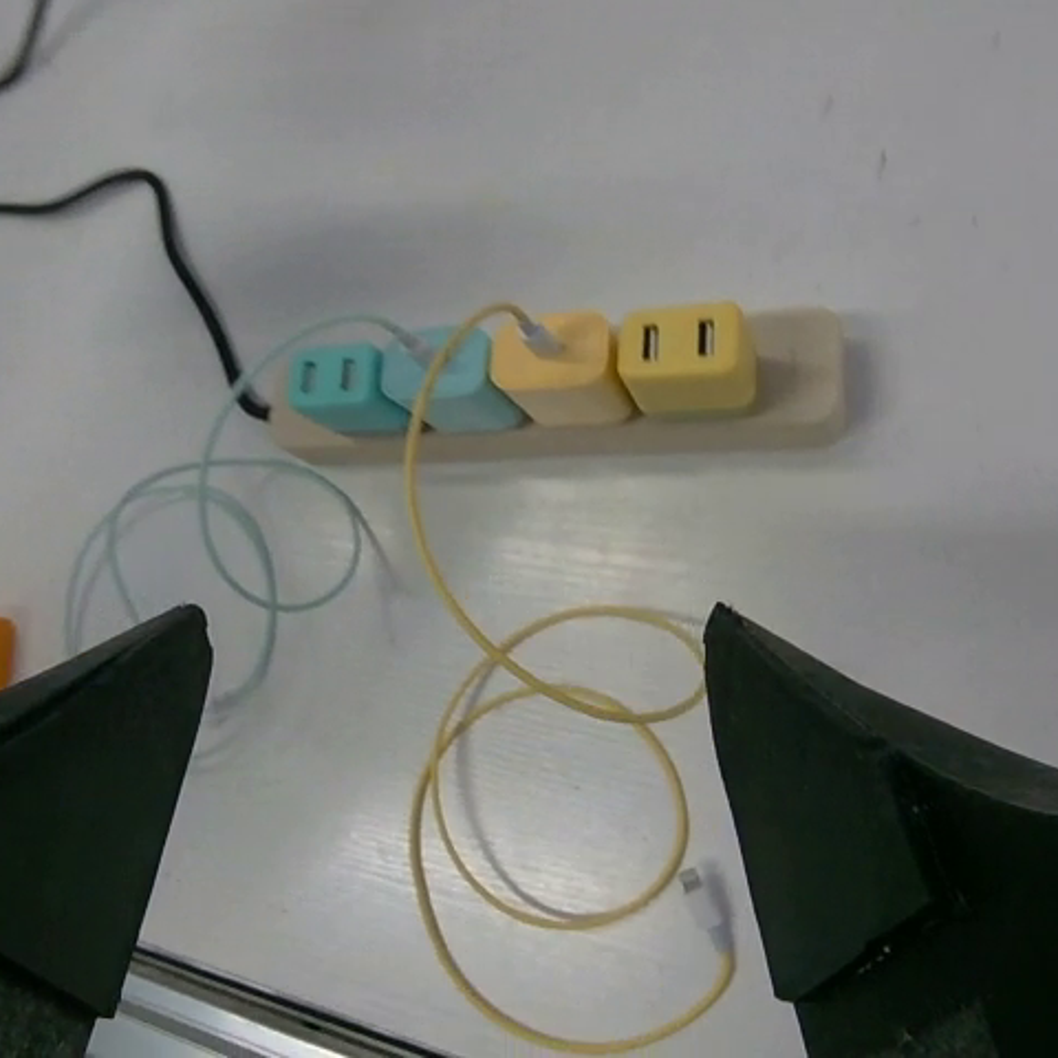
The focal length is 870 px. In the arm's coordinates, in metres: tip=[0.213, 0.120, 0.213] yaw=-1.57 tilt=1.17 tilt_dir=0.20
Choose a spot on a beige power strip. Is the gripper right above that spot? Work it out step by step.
Beige power strip: pixel (796, 382)
Spot straight below the gripper: (706, 692)
Error right in the picture ~ 0.046 m
Error up in the picture ~ 0.106 m
Picture right, in the arm's axes = (cos(yaw), sin(yaw)) = (cos(-1.57), sin(-1.57)) = (0.001, -1.000)
Picture up, in the arm's axes = (-sin(yaw), cos(yaw)) = (1.000, 0.001)
Move = error right * picture right + error up * picture up = 0.046 * (0.001, -1.000) + 0.106 * (1.000, 0.001) = (0.106, -0.046) m
New position = tip + move = (0.213, 0.120) + (0.106, -0.046) = (0.319, 0.074) m
Distance to move = sqrt(0.106**2 + (-0.046)**2) = 0.116 m
Lined up (within 0.02 m)? 0.116 >= 0.02, so no
